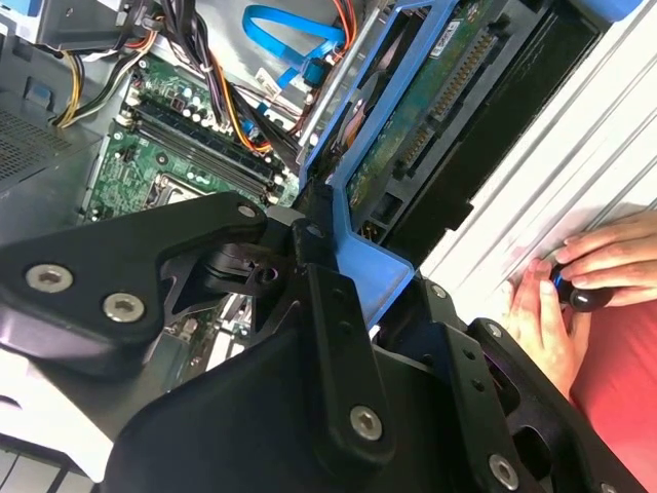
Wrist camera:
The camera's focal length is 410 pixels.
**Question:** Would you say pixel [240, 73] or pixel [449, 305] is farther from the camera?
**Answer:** That's pixel [240, 73].

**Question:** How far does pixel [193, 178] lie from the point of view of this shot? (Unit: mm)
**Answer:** Pixel [193, 178] sits about 400 mm away.

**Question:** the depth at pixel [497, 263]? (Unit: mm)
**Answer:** Estimated at 471 mm.

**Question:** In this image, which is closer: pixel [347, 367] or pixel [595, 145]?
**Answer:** Pixel [347, 367].

